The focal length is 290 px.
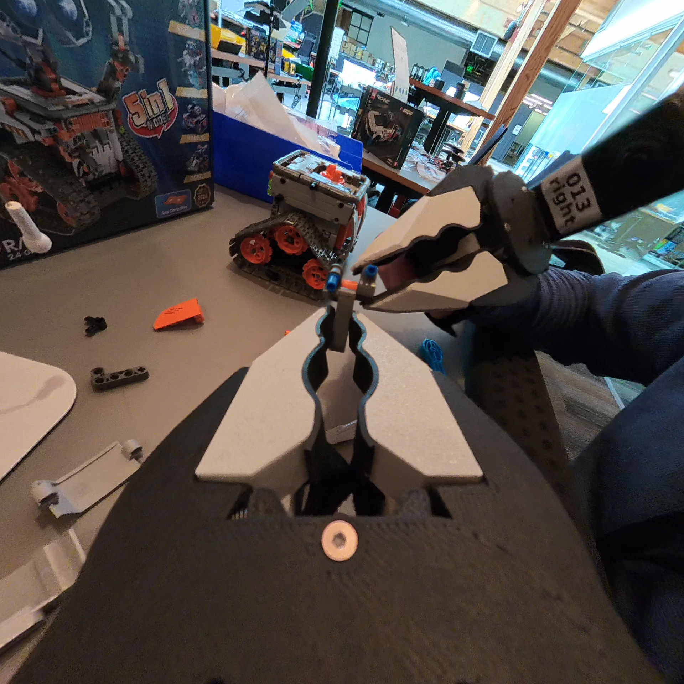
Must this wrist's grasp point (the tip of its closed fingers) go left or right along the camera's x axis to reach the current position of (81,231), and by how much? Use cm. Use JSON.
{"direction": "left", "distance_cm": 25.4}

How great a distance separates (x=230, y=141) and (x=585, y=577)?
21.62 inches

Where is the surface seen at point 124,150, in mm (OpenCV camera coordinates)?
(-211, -186, 278)

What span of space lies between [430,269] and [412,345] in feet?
0.482

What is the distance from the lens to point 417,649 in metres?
0.038

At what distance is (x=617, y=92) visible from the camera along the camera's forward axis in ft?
11.946

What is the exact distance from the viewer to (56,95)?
0.219m

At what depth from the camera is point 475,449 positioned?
0.069 meters

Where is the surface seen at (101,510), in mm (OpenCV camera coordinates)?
(-131, 92, 156)

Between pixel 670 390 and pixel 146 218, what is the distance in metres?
0.538

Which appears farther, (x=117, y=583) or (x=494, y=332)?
(x=494, y=332)

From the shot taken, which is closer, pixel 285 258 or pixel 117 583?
pixel 117 583

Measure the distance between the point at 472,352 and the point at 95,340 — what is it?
37.4cm

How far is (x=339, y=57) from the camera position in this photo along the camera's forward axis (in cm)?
461.5

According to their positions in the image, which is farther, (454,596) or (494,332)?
(494,332)

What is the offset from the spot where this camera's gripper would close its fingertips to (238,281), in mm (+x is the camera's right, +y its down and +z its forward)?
(-118, -53, 174)

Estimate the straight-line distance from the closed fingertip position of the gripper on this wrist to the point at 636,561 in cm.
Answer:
27.4

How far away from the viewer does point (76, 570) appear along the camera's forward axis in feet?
0.422

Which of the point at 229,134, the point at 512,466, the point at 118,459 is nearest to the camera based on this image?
the point at 512,466

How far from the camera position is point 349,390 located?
26.8 cm

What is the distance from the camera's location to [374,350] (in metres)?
0.102

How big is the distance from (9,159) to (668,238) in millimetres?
5567

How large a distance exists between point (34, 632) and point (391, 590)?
0.596ft

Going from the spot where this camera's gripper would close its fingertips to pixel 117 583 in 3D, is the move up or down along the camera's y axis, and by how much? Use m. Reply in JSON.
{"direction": "down", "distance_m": 0.055}

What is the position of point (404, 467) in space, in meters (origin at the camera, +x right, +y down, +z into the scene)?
(0.014, 0.028, 0.065)

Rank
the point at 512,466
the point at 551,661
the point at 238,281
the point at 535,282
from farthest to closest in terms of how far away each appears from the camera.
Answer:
the point at 238,281, the point at 535,282, the point at 512,466, the point at 551,661

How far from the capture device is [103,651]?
0.038 m
